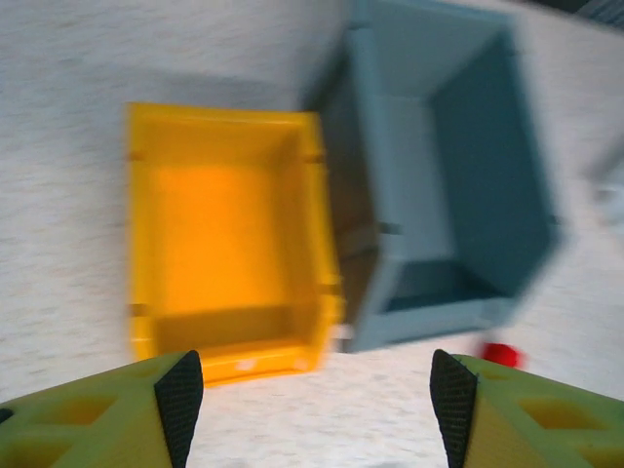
(1) Compute the norm of the vector from the grey bin at <439, 175> to the point at <26, 45>. Use meters. Roughly is fine. Number only.
Solution: 0.37
(2) Compute the norm of the vector from the yellow bin at <229, 234> to the point at <235, 360>. Use meters. Roughly is fine. Number only.
Solution: 0.10
(3) Compute the norm of the vector from the red lego at <502, 354> to the point at <481, 271>. Use meters. Roughly is fine. Number only.
Solution: 0.08
